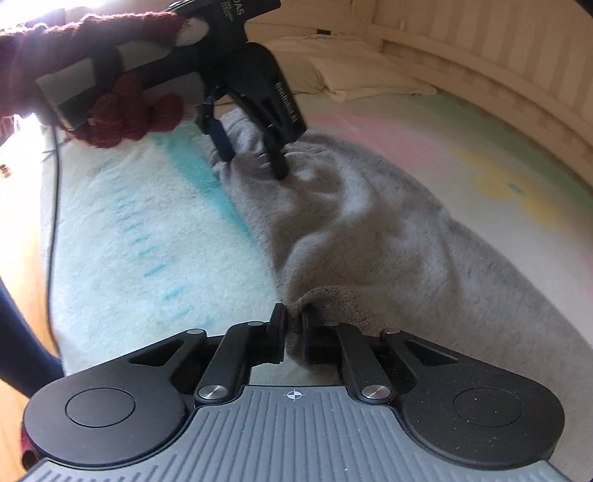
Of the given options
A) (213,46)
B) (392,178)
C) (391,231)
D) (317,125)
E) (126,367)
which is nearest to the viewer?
(126,367)

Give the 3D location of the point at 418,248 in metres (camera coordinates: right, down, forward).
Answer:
(0.110, 0.000, 0.222)

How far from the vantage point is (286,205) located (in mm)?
226

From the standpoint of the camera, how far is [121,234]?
0.707ft

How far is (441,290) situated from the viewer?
193 mm

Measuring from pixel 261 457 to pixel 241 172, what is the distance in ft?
0.816

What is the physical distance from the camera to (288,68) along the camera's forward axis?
56.3 centimetres

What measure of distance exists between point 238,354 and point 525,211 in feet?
1.734

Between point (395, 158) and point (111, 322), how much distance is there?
429mm

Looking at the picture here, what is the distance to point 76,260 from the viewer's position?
0.192 m

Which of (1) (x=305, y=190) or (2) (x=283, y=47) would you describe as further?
(2) (x=283, y=47)

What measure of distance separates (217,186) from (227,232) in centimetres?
7.0

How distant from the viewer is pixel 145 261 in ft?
0.650

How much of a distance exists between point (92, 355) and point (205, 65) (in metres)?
0.217

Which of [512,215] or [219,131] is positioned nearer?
[219,131]

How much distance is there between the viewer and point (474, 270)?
0.212m

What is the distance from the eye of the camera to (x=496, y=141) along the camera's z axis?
635 millimetres

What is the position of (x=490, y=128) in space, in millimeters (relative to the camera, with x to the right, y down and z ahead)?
(708, -426, 722)

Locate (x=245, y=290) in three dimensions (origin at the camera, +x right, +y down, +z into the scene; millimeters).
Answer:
(-33, 30, 188)

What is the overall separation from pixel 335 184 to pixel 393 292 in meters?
0.123

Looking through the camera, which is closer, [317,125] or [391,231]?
[391,231]

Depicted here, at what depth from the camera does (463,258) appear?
0.719 feet

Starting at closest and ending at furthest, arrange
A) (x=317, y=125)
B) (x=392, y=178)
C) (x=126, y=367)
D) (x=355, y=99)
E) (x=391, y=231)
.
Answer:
1. (x=126, y=367)
2. (x=391, y=231)
3. (x=392, y=178)
4. (x=317, y=125)
5. (x=355, y=99)
